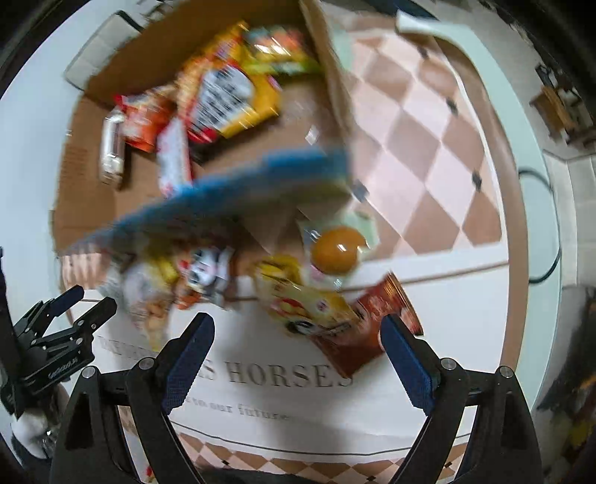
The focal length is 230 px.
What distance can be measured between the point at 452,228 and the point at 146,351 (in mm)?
391

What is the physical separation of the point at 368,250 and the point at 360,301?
41mm

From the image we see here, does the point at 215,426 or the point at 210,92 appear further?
the point at 215,426

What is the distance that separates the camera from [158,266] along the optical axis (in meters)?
0.202

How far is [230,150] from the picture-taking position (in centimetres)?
19.5

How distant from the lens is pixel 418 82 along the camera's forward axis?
0.514 ft

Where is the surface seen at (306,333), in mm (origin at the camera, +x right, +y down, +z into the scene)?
(6, 68, 184)

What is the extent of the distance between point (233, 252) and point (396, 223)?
144 millimetres

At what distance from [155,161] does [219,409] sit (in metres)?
0.316

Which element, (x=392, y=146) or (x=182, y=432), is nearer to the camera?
(x=392, y=146)

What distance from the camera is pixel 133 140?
0.200 metres

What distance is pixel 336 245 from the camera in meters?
0.168

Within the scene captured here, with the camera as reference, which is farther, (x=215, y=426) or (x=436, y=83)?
(x=215, y=426)

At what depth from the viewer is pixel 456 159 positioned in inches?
6.15

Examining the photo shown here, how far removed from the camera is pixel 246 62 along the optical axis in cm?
14.9

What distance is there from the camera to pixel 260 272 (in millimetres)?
181

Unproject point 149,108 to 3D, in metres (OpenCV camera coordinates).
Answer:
(-0.172, -0.165, 0.184)

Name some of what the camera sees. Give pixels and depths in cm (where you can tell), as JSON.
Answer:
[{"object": "yellow pack", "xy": [302, 302], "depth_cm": 16.8}, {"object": "orange jelly cup", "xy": [335, 250], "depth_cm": 16.8}, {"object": "red-brown pack", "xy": [376, 328]}]
